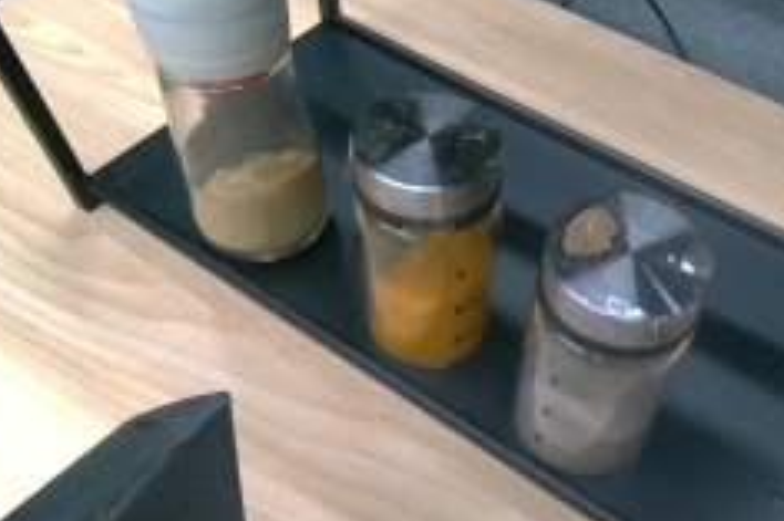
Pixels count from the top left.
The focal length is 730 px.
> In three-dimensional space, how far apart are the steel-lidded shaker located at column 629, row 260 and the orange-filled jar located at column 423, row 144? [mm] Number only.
85
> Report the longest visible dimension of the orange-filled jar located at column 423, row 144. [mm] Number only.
118
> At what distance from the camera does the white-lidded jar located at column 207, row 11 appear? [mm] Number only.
258
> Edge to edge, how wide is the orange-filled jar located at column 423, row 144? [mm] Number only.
52
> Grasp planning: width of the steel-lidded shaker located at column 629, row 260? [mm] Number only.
51
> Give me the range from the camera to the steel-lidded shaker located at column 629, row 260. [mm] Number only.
233
